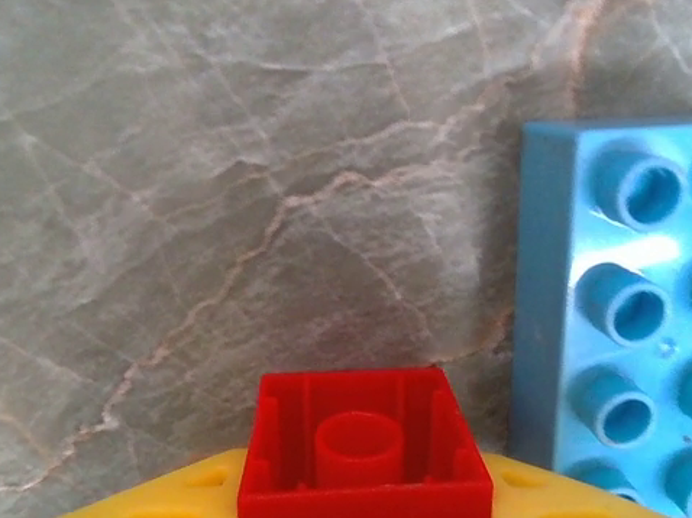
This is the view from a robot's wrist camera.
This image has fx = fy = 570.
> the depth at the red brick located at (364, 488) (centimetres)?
6.6 cm
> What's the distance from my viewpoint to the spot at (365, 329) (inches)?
3.8 in
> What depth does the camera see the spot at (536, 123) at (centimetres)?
8.4 cm
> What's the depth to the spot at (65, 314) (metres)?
0.091 m
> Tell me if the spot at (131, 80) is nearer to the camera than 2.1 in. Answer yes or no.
no
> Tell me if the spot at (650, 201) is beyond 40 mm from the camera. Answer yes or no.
yes
